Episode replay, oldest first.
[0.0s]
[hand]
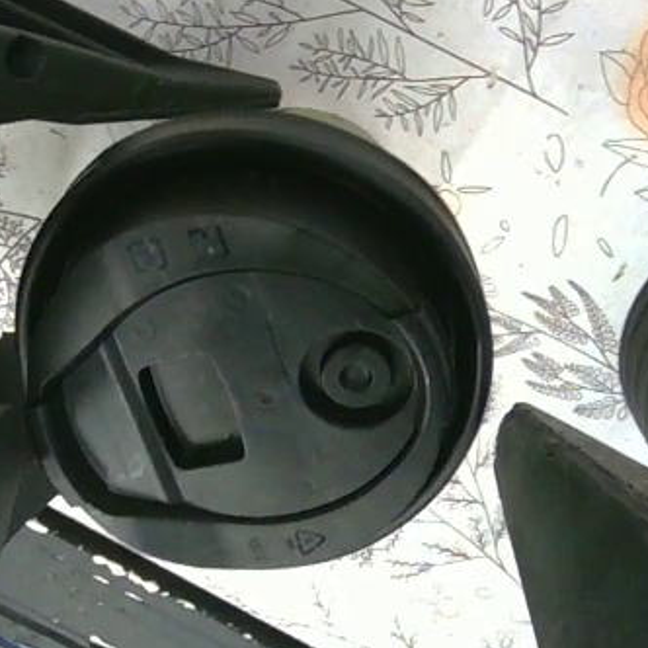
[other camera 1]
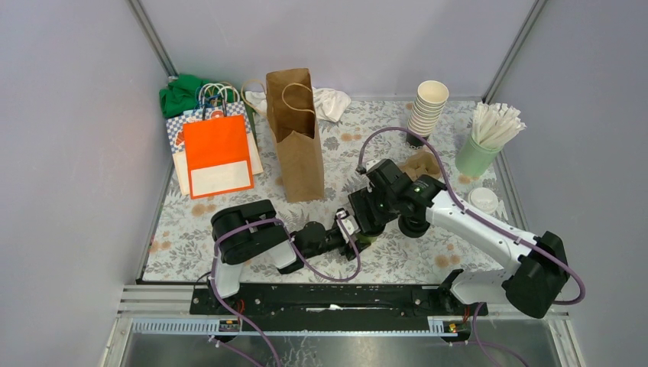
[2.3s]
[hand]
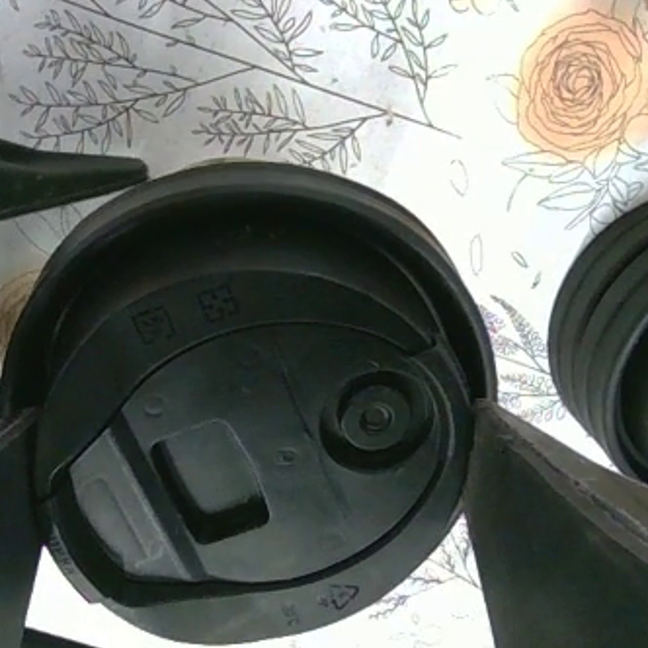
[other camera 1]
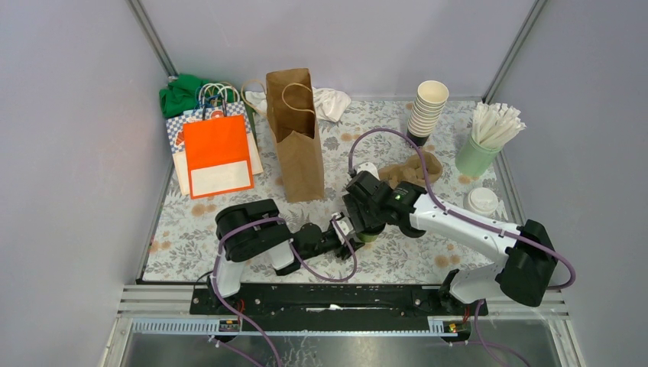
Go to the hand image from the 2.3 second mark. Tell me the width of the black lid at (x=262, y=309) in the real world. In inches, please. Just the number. 3.0
